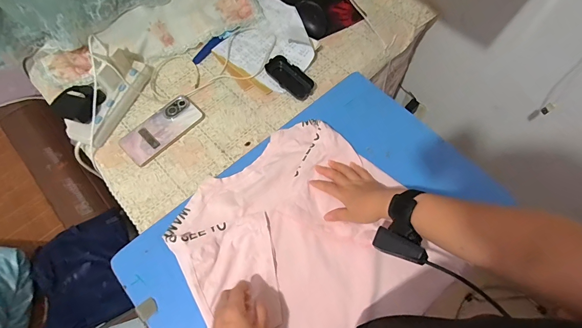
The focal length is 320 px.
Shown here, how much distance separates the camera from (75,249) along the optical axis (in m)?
0.83

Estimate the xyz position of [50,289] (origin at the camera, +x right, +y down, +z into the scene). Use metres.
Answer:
(-0.602, 0.315, 0.808)

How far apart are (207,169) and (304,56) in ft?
1.10

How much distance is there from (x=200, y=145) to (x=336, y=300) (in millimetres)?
391

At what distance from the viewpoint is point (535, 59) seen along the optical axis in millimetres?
708

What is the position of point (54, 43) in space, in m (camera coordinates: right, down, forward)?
(-0.510, -0.259, 0.696)

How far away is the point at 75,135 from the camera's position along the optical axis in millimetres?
646

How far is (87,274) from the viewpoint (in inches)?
32.25

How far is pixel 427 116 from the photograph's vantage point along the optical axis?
3.532 ft

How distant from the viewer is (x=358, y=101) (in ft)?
2.28

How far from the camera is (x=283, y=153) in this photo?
621 mm

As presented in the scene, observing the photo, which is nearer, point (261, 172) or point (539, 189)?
point (261, 172)

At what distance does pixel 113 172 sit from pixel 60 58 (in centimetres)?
30.2

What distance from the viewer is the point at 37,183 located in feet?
3.32

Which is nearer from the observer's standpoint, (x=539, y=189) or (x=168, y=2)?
(x=168, y=2)

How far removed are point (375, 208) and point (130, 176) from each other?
0.47 metres

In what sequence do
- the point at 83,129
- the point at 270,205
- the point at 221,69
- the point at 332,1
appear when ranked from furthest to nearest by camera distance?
the point at 332,1, the point at 221,69, the point at 83,129, the point at 270,205

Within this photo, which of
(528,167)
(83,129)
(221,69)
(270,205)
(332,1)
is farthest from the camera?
(528,167)

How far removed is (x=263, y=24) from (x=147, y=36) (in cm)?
27.0

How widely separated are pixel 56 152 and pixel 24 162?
0.10 metres

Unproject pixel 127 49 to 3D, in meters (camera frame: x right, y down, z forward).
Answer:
(-0.370, -0.259, 0.731)

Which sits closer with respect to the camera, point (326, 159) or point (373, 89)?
point (326, 159)

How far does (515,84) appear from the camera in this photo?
78.7 cm
